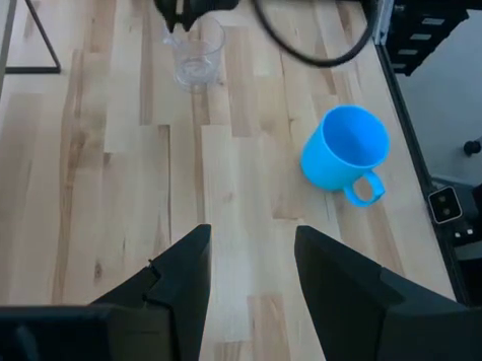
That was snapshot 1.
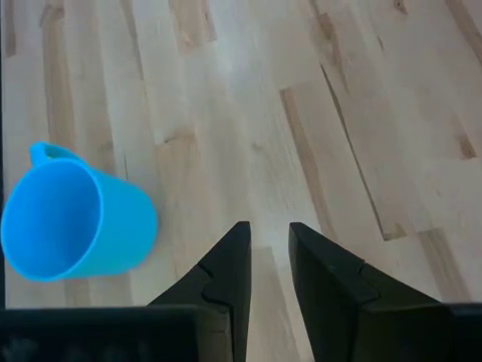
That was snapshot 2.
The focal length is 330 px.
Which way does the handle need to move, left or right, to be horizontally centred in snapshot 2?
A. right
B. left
A

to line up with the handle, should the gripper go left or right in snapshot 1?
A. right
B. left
A

